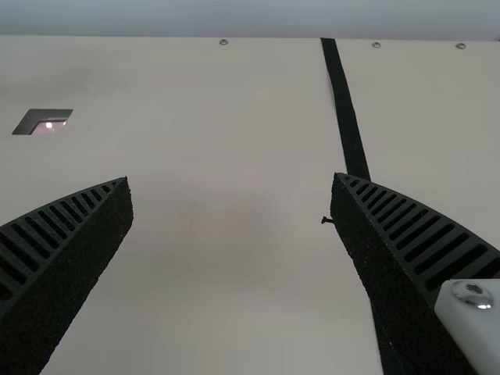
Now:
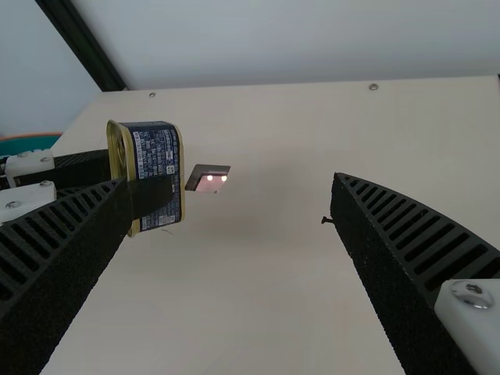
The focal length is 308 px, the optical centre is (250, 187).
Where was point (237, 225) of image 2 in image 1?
[78, 163]
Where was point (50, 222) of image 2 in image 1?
on the gripper
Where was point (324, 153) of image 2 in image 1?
[175, 95]
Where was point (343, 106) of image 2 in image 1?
[195, 57]
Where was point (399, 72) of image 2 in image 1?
[247, 34]
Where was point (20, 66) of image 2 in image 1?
out of view
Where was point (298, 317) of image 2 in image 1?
[141, 237]
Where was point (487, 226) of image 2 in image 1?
[310, 144]
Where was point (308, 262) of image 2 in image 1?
[154, 188]
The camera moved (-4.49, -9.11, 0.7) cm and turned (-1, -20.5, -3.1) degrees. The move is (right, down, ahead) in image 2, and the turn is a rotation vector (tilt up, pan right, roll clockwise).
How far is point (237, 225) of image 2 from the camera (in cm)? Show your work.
Same point in image 1: (78, 163)
Lens distortion: small
With the camera's turn undone = (78, 163) rotated by (1, 20.5, 3.1) degrees = (204, 155)
Shift in y = 155 − 225 = -70 px
Pixels from centre = 155 − 187 = -32 px
Depth = (focal length × move down − pixels from centre × move ahead) / shift = (308 × (-9.11) − (-32) × 0.7) / (-70) = (-2805.88 − (-22.4)) / (-70) = -2783.48 / (-70) = 39.8 cm
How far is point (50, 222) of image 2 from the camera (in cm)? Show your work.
Same point in image 1: it moves with the camera, so can't triangulate
Estimated depth ≈ 8.7 cm
